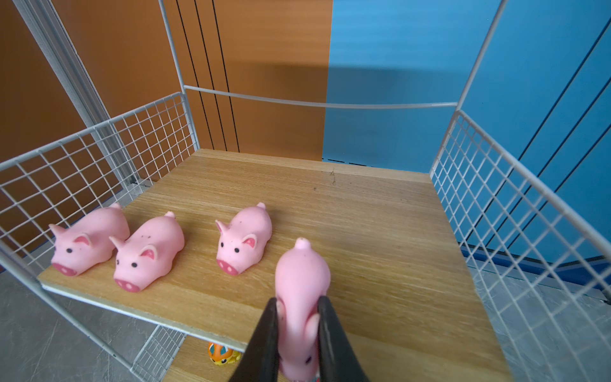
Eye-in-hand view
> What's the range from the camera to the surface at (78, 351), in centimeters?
32.9 centimeters, roughly.
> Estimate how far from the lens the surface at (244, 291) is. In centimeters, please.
I'd estimate 13.8 centimeters.
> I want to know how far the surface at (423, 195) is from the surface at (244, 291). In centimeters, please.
~17.8 centimeters
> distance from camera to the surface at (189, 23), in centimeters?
Estimated at 38.7 centimeters.
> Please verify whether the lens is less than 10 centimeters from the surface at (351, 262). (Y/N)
N
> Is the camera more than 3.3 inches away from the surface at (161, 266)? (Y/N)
Y
